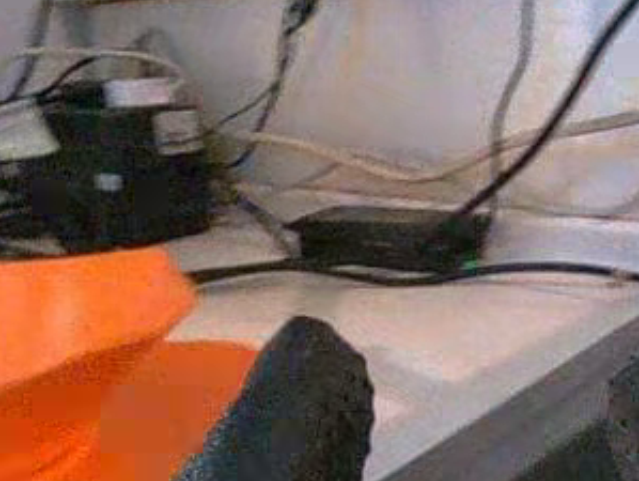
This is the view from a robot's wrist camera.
Input: What depth does the camera see the spot at pixel column 402, row 479 at in millimeters? Digits only.
Output: 309
Input: Who's closer to the camera, the spot at pixel column 456, row 293 or the spot at pixel column 43, row 364?
Output: spot at pixel column 43, row 364
Input: Is the spot at pixel column 67, row 428 nearer the camera than the spot at pixel column 293, row 287 is? Write 1 for yes and 0 for no.
Output: 1
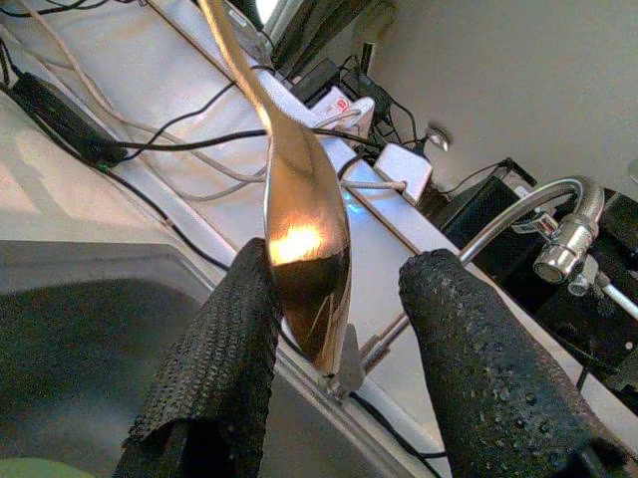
Input: What depth does the camera see the spot at pixel column 449, row 364 at in millimeters? Digits only.
Output: 72
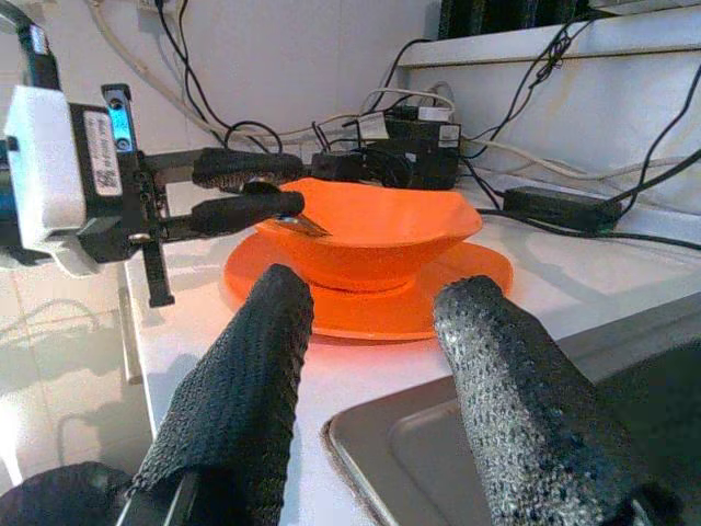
Input: What depth does the camera see the spot at pixel column 537, row 217 at in millimeters? Digits only.
Output: 559
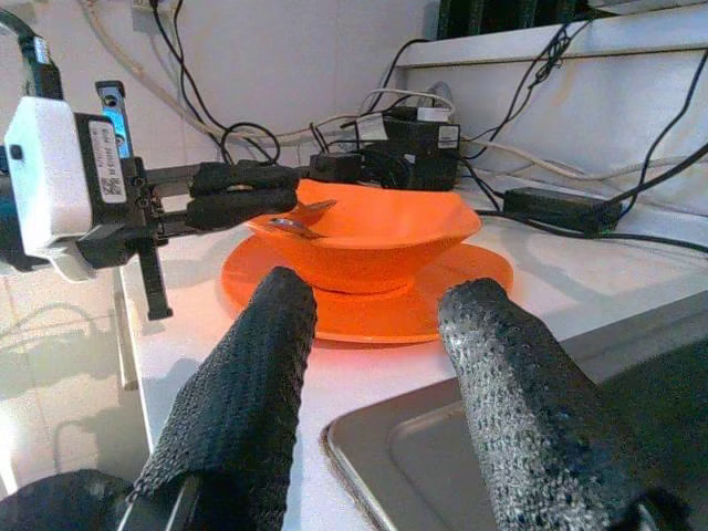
Input: What depth does the camera see the spot at pixel column 220, row 151 at in millimeters? Digits only.
Output: 752
